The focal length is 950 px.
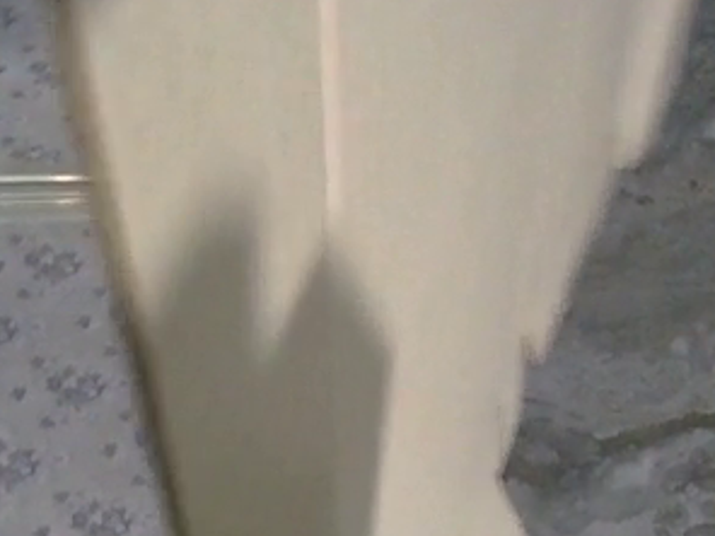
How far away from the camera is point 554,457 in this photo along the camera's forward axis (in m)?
0.60

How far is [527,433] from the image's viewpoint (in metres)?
0.62

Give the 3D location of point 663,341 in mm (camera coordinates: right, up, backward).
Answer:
(165, -41, -524)

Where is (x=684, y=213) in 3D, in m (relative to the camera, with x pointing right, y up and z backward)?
(0.170, 0.027, -0.509)

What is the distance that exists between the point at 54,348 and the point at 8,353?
3.8 cm

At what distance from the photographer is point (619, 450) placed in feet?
1.82

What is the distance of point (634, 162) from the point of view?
53.8 centimetres

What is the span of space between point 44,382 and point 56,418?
0.03m

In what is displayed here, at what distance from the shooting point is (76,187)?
2.764ft

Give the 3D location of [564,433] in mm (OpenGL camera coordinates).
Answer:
(128, -104, -594)

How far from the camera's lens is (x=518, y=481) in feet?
2.08

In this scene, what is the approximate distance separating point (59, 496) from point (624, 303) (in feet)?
1.50

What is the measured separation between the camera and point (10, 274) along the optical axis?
795 mm

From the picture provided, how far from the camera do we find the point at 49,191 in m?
0.83

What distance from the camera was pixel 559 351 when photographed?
595 millimetres
